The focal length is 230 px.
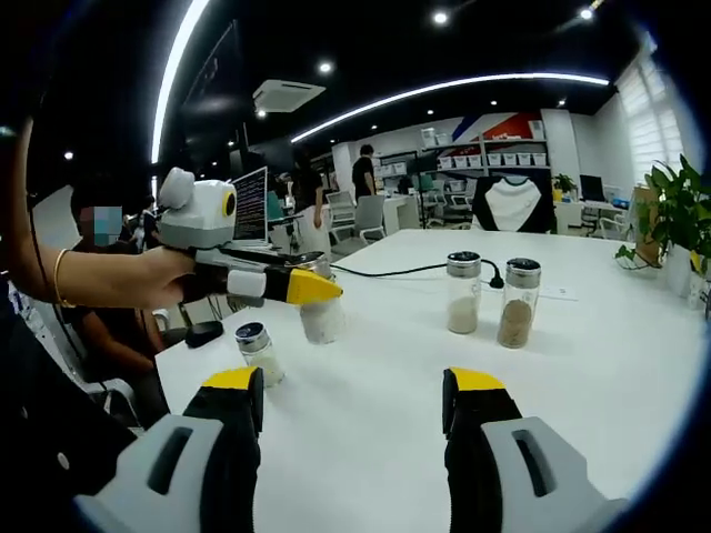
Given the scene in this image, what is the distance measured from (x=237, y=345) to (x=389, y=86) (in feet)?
14.422

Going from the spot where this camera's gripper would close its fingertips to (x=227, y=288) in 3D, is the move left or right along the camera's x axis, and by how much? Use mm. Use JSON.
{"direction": "left", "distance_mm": 118}

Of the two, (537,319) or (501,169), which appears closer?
(537,319)

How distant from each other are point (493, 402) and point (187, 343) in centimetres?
54.4

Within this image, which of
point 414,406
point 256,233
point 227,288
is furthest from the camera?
point 256,233

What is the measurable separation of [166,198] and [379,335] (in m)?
0.360

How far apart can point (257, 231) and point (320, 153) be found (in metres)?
6.318

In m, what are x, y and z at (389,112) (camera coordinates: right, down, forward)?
(0.916, -3.804, 4.838)

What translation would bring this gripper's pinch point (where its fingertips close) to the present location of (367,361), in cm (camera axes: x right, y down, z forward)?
(1.1, 8.6, 19.8)

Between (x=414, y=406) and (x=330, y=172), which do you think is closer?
(x=414, y=406)

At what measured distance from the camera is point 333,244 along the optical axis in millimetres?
2877

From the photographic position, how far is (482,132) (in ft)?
13.151

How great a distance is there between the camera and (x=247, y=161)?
2.433 feet

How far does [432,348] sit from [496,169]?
5.078 m

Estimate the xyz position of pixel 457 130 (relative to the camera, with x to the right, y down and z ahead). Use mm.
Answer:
(2469, -3203, 4433)

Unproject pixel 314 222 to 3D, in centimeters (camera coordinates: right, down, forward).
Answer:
(-33.8, -39.4, 207.0)

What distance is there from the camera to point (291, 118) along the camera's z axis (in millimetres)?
4044

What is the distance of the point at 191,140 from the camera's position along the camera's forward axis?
2.308 feet

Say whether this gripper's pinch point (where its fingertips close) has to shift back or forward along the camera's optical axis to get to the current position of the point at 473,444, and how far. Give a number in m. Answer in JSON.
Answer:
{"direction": "back", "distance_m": 0.078}

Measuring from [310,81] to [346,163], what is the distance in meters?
3.666

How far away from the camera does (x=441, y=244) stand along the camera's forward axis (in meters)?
0.836

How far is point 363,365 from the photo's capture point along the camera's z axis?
1.038ft

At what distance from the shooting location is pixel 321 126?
4.391m

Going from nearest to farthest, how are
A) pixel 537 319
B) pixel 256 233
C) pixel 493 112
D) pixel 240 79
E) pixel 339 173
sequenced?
pixel 537 319, pixel 240 79, pixel 256 233, pixel 493 112, pixel 339 173

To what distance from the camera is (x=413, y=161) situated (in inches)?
143.23

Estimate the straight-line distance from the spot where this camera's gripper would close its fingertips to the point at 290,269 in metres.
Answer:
0.110

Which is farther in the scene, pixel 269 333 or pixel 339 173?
pixel 339 173
